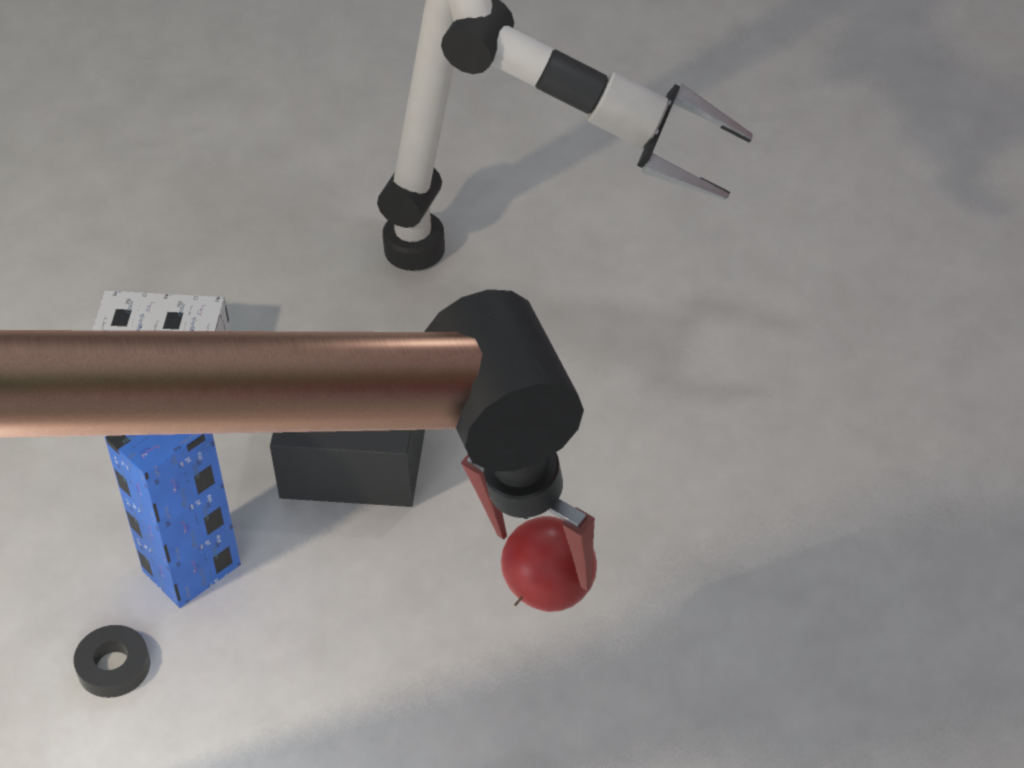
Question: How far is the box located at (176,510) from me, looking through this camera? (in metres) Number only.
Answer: 1.80

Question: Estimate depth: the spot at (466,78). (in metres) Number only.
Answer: 2.40

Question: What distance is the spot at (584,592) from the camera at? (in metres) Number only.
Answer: 1.69

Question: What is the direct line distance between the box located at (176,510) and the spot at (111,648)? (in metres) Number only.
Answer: 0.16

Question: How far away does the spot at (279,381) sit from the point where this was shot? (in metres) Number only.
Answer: 1.36

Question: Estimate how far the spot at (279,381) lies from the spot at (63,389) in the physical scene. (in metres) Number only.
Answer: 0.15

